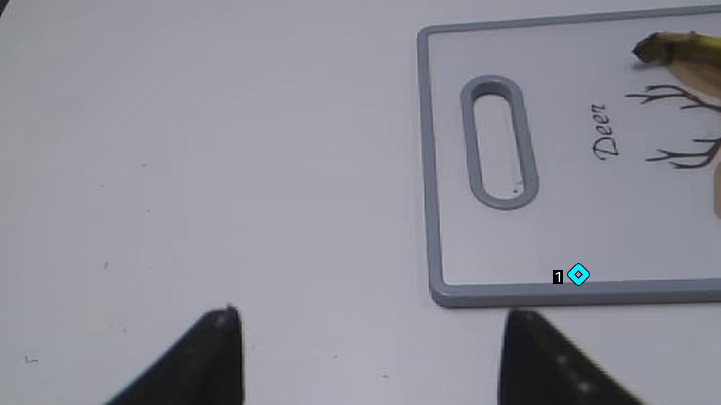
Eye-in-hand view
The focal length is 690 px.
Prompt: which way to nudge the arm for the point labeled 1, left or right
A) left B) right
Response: B)

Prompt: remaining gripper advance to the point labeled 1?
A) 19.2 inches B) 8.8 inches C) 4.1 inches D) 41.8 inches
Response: B)

